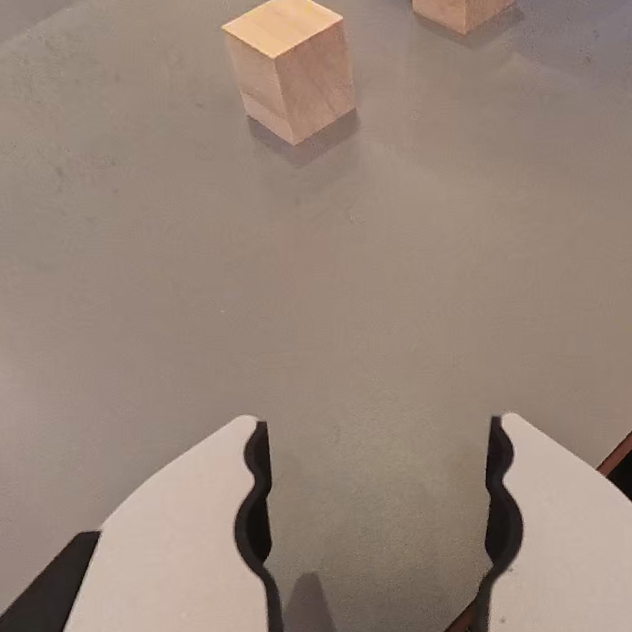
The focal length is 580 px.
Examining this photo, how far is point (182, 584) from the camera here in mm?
77

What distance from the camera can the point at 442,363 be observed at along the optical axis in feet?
0.666

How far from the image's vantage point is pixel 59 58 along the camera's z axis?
0.394 meters

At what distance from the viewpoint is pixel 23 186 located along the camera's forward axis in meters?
0.319

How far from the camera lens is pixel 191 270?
0.259 metres

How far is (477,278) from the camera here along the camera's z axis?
0.226m

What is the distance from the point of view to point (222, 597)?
0.242ft

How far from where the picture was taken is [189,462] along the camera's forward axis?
107 mm

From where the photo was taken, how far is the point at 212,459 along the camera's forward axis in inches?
4.24
